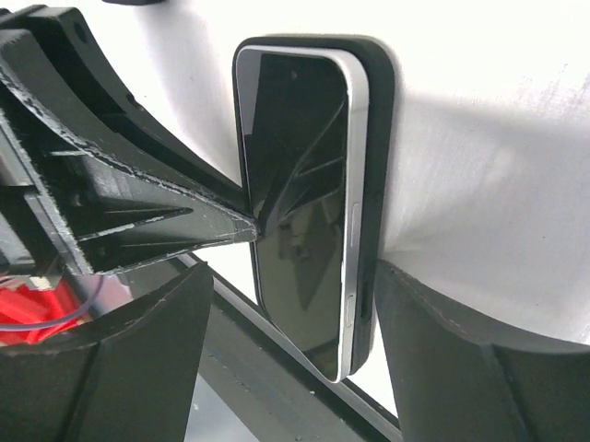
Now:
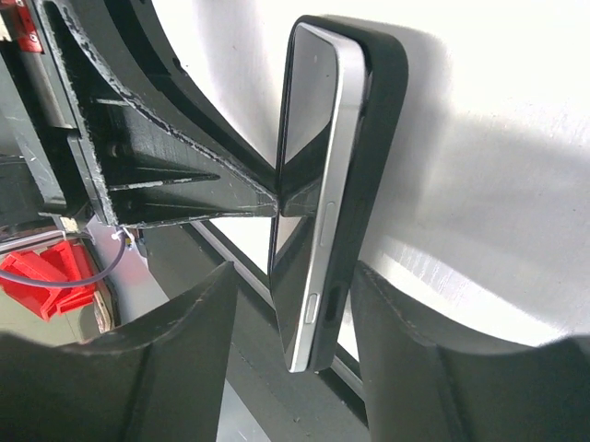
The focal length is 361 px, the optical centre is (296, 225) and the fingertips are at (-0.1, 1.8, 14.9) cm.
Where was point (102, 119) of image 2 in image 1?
[60, 170]
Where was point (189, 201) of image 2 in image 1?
[164, 237]
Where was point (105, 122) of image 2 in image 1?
[63, 173]
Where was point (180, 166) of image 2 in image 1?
[150, 204]
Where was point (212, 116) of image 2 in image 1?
[176, 149]
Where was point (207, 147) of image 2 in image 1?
[175, 183]
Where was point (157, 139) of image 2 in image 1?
[121, 182]
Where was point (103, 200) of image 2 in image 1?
[74, 251]
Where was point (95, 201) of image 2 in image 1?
[65, 253]
